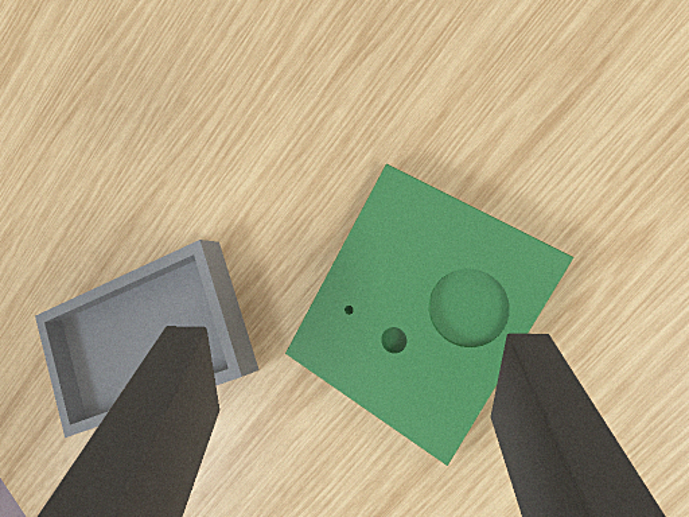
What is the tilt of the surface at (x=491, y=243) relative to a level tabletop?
0 degrees.

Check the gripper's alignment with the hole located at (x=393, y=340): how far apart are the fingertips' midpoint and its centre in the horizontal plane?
17 mm.

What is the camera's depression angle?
71 degrees.

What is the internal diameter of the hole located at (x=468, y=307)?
33 mm.

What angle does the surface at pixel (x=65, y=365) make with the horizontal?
89 degrees.

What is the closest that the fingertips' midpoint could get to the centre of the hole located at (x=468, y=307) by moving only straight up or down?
18 mm.

